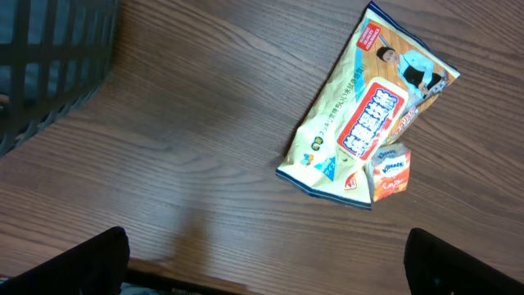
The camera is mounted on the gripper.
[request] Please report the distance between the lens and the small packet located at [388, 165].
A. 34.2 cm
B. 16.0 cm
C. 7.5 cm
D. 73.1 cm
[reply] A
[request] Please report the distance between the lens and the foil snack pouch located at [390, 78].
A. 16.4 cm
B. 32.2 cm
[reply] B
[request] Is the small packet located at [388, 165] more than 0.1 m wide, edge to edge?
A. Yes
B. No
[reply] B
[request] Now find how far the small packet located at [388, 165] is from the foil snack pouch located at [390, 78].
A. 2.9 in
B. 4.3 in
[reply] B
